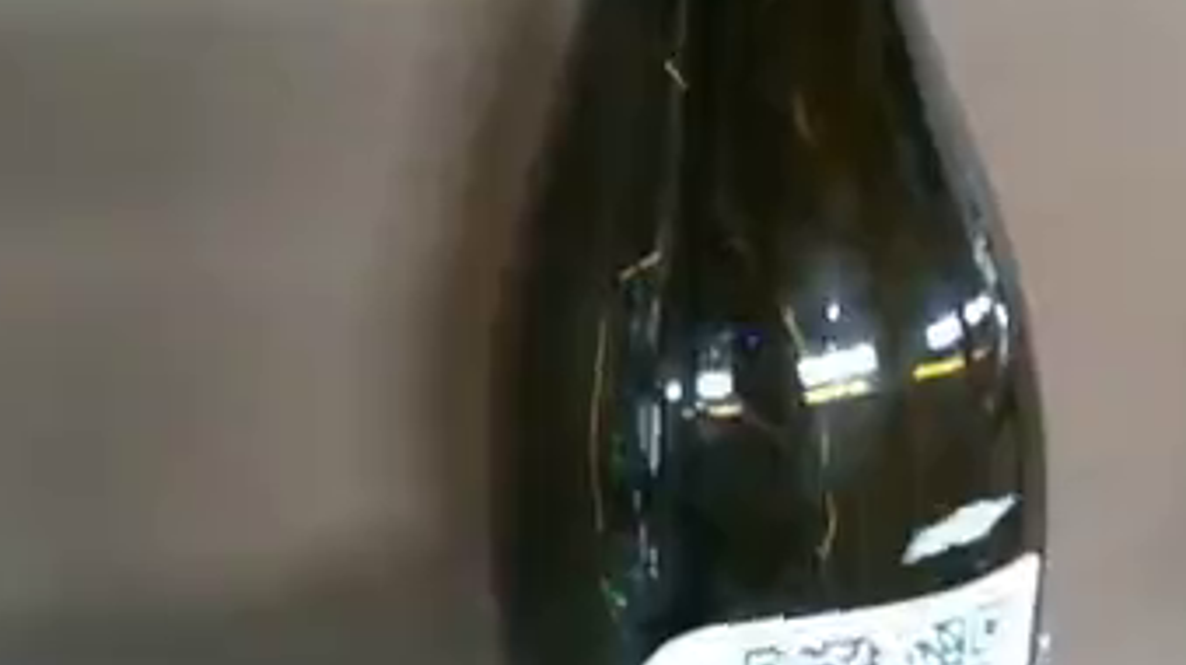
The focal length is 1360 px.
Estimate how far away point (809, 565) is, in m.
0.173
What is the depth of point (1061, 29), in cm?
27.1
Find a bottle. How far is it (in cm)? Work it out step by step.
Pixel: (771, 495)
Endpoints: (519, 262), (1009, 262)
Size in pixels = 1009 - 519 = 490 px
Physical size: about 6.7 cm
Depth = focal length * physical size / size in pixels = 1360 * 6.7 / 490 = 18.6 cm
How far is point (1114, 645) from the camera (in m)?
0.348
